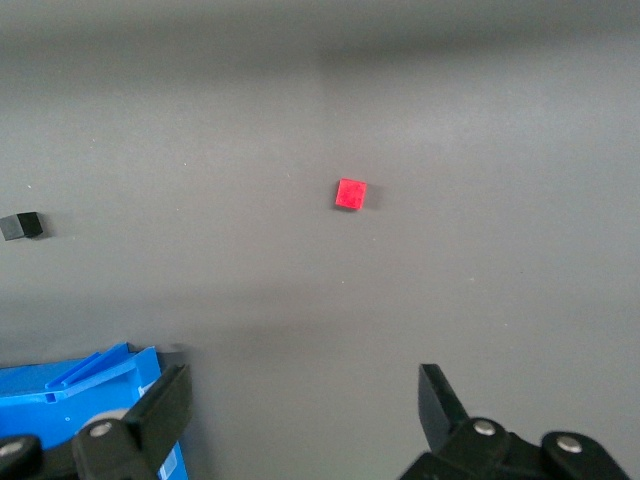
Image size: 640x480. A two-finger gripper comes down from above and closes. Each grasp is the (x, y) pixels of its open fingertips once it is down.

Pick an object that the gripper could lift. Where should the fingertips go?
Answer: [[331, 188], [370, 197]]

